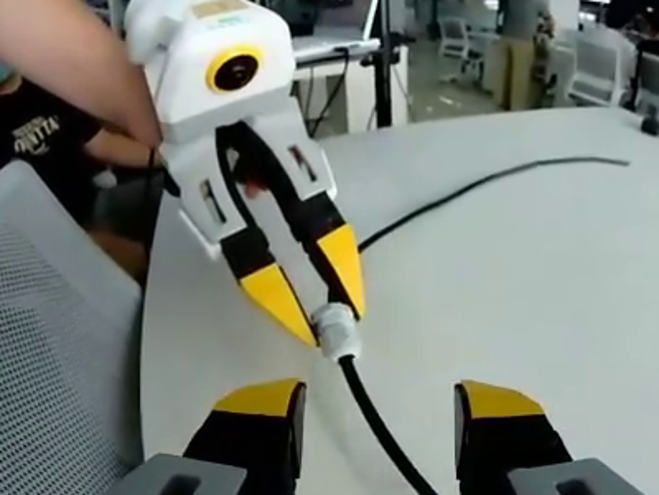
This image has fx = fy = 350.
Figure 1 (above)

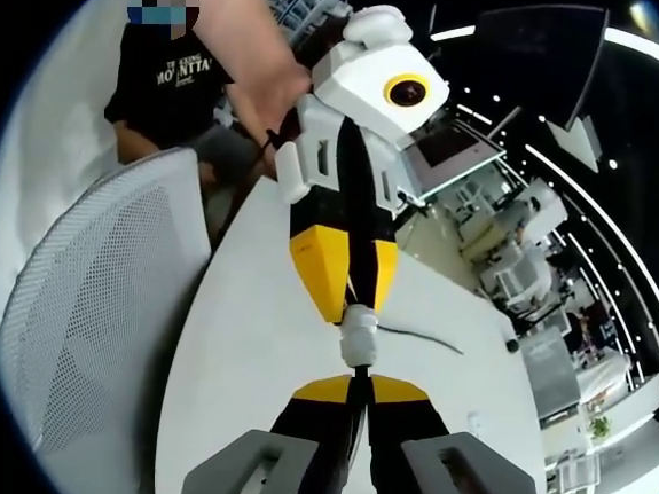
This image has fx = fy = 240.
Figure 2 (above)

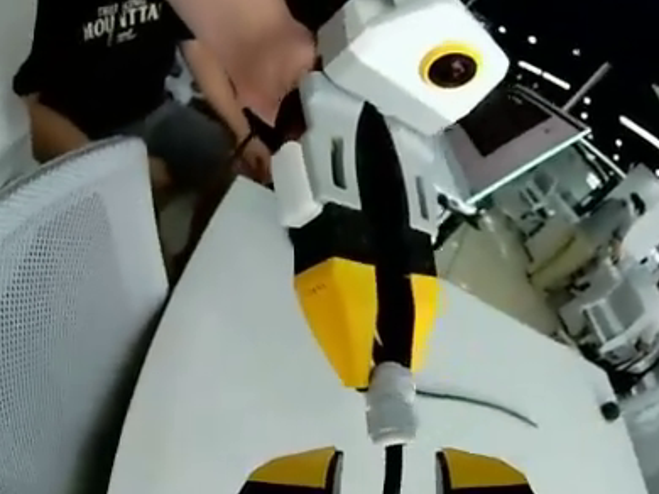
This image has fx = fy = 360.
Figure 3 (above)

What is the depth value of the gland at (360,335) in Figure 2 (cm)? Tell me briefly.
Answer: Roughly 11.6 cm from the viewpoint.
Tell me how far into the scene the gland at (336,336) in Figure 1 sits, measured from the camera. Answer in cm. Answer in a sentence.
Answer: I'd estimate 16.2 cm.
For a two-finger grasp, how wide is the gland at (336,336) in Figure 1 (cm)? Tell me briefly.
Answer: Around 2.1 cm across.
